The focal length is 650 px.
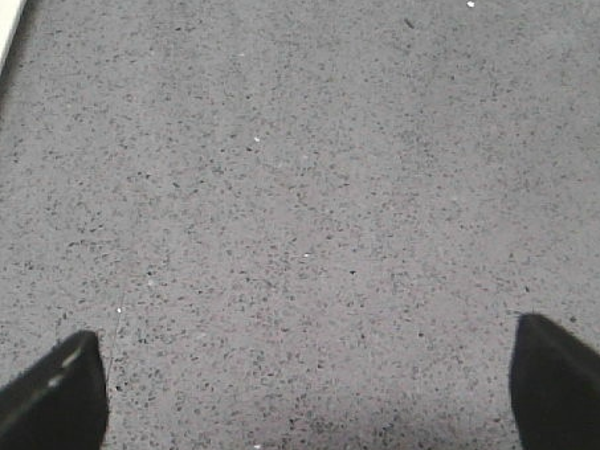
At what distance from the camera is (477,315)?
34.3 cm

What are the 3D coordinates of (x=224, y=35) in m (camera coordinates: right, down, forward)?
(-0.051, -0.129, 0.438)

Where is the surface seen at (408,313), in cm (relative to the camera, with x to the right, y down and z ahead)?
(5.6, 4.6, 34.2)

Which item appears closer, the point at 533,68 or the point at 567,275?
the point at 567,275

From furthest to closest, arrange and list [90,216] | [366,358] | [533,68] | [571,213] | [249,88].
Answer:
[533,68] → [249,88] → [571,213] → [90,216] → [366,358]

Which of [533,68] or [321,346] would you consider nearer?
[321,346]

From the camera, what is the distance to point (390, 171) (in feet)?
1.274

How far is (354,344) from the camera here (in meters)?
0.331

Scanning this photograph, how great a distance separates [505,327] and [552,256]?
0.056 m

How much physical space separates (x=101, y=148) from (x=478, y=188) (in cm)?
22.4

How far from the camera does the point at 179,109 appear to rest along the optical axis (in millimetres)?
402

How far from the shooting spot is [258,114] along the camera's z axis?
1.326 ft

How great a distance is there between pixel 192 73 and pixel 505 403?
0.878 feet

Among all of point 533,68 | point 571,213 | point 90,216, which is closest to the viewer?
point 90,216

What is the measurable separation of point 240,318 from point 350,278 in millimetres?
62

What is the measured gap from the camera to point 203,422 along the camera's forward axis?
0.306 meters

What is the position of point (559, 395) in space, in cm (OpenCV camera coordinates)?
(3.8, 2.5, 9.6)

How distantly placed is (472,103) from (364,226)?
0.123 metres

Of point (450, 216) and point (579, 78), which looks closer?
point (450, 216)

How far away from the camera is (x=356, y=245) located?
0.360 m

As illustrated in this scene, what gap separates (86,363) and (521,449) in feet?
0.859

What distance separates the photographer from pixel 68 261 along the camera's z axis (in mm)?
343

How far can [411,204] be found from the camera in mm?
377
